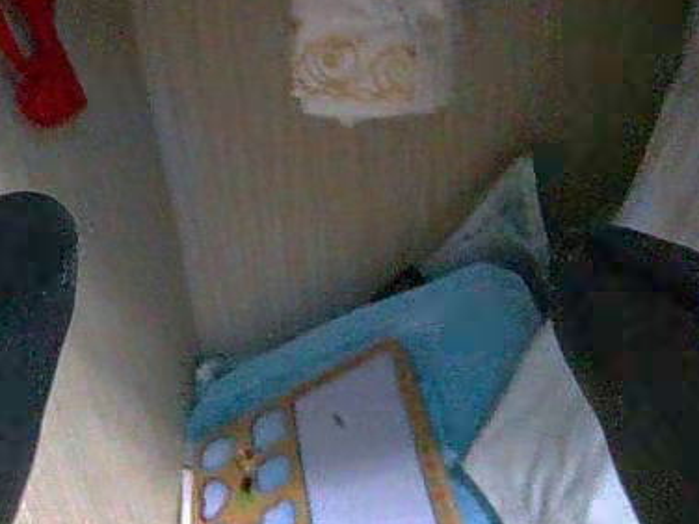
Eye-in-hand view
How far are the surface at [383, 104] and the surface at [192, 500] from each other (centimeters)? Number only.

36.5

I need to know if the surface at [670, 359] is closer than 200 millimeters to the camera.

yes

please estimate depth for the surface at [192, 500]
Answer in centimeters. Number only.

58.1

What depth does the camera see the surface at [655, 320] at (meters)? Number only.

0.084

